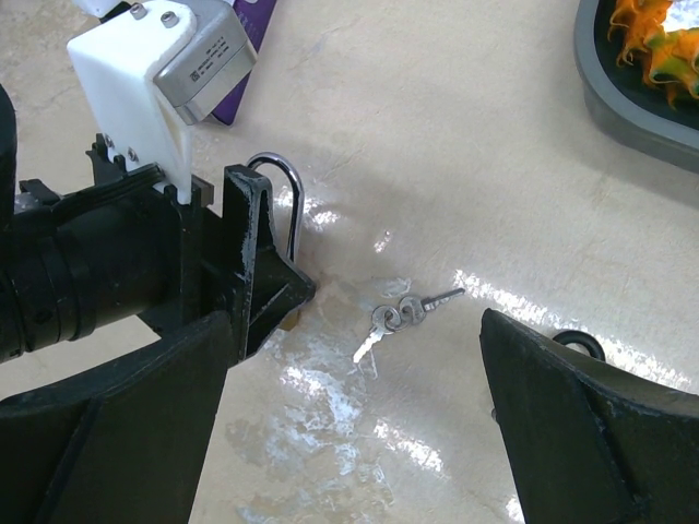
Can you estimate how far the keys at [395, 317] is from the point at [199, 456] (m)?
roughly 0.179 meters

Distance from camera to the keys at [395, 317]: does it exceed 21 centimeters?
yes

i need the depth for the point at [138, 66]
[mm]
Looks like 141 millimeters.

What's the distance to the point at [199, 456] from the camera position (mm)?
121 millimeters from the camera.

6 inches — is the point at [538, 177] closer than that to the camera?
no

